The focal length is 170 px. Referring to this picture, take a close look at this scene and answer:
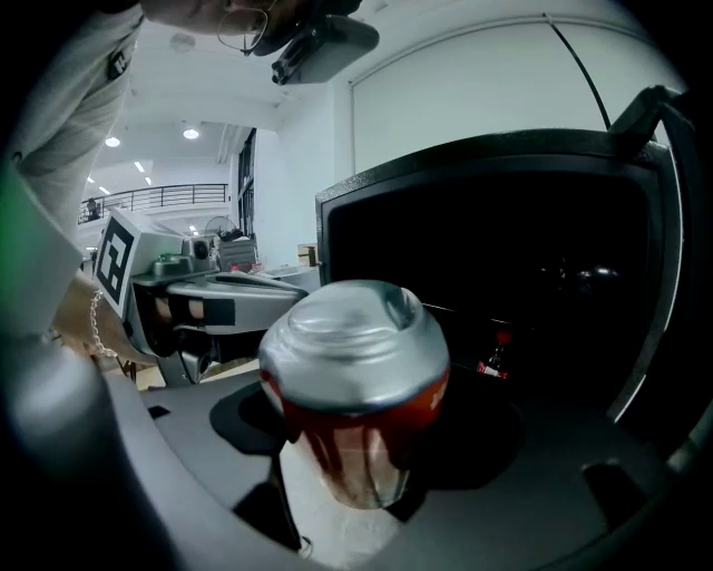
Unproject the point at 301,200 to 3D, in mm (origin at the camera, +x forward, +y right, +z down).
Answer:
(1593, -606, -878)

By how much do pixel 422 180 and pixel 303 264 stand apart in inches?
55.24

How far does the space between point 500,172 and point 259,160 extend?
3.539 meters

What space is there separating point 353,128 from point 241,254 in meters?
1.982

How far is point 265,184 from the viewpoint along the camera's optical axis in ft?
7.213

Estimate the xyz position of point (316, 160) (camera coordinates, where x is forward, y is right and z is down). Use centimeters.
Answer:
(130.3, -38.8, -113.1)

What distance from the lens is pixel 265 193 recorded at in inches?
88.30

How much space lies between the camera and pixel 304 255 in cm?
136.3

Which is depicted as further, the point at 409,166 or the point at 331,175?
the point at 331,175

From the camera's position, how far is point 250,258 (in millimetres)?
2050

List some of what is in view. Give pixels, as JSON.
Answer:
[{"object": "black fridge", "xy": [501, 258]}]

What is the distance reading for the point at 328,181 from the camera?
1.267 metres

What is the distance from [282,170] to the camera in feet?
5.785

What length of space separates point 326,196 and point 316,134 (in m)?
1.656

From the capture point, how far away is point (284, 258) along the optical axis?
2.110m

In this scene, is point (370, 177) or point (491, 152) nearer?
point (491, 152)

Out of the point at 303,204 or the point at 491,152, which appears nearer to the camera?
the point at 491,152

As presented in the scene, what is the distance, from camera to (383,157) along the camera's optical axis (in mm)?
1077
